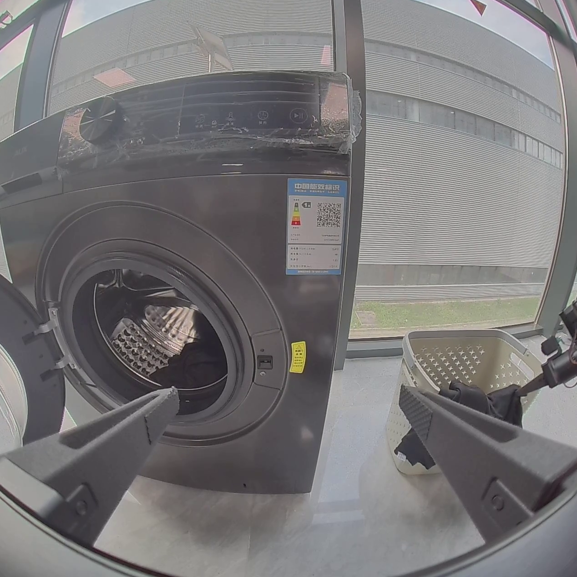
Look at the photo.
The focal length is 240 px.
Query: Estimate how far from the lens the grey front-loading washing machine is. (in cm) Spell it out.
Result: twenty-six centimetres
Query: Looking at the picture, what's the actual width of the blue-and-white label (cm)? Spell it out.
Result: six centimetres
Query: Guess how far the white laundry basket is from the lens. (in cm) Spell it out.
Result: fifty-seven centimetres
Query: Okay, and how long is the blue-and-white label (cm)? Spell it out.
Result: eleven centimetres
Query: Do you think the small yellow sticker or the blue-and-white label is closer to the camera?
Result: the blue-and-white label
